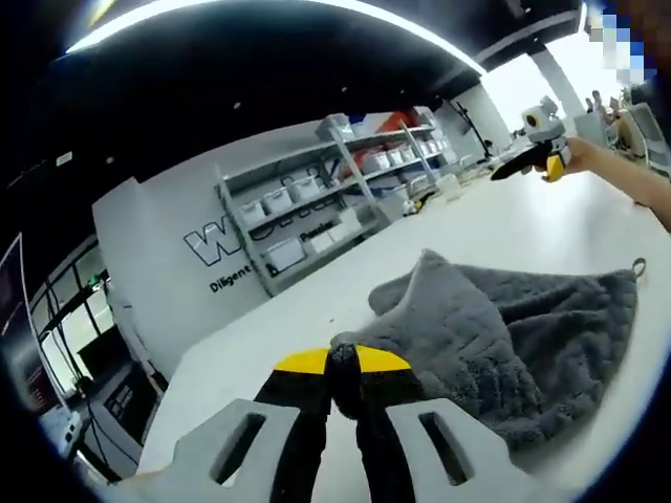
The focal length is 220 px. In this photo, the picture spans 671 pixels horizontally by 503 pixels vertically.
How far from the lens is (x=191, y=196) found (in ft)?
7.263

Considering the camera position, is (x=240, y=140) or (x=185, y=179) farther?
(x=240, y=140)

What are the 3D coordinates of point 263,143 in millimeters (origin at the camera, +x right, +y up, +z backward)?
(-1087, 1543, -2784)

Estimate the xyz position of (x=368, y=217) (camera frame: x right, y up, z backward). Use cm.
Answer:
(37.4, 43.3, -284.8)

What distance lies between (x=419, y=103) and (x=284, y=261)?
4.945 metres

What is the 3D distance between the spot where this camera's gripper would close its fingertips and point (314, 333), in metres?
0.310

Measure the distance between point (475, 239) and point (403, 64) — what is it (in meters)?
4.081

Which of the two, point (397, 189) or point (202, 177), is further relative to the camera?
point (397, 189)

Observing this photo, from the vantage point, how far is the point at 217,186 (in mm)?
2386

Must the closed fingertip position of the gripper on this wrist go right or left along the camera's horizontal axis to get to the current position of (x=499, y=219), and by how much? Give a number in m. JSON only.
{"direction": "right", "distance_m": 0.406}

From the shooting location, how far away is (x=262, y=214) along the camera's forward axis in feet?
7.212

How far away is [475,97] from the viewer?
4.097 m

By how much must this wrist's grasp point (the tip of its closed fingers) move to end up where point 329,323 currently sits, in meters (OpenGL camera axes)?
(-0.017, -0.093, -0.299)

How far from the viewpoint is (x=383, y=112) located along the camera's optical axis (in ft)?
13.507

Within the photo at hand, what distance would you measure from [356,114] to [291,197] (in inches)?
101.54

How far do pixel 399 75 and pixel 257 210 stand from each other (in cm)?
357.3

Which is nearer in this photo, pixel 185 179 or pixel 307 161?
pixel 185 179

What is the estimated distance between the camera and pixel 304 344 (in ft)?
1.251

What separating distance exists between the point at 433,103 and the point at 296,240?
5.239m

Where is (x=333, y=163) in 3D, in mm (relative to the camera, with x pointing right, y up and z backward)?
(-88, 1331, -3227)

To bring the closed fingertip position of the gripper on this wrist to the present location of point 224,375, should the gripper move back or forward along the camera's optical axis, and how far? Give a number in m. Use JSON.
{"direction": "forward", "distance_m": 0.252}

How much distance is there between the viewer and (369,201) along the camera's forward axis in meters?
2.607

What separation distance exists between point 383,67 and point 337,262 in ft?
11.809

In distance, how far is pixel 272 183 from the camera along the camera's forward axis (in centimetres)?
274.2

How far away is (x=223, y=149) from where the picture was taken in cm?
247.8

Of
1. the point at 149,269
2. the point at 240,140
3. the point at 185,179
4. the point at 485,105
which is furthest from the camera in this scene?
the point at 485,105

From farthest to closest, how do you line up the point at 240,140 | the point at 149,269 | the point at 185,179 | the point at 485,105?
1. the point at 485,105
2. the point at 240,140
3. the point at 185,179
4. the point at 149,269
